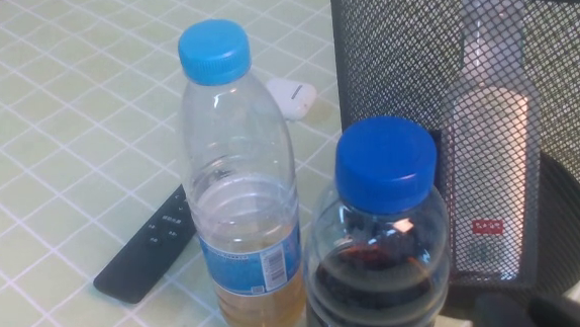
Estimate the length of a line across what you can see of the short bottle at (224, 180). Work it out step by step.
True span ≈ 6.0 cm
Opposite edges: (184, 187), (294, 170)
Span in the image = √((294 − 184)² + (187 − 170)²) = 111 px
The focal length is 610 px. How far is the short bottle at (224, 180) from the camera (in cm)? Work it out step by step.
Distance = focal length × true span / span in the image = 610 × 6.0 / 111 = 33.0 cm
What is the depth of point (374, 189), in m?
0.253
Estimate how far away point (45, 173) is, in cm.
55.8
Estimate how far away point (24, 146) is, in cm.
58.4
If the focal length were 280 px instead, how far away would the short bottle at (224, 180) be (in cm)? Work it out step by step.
Distance = focal length × true span / span in the image = 280 × 6.0 / 111 = 15.1 cm
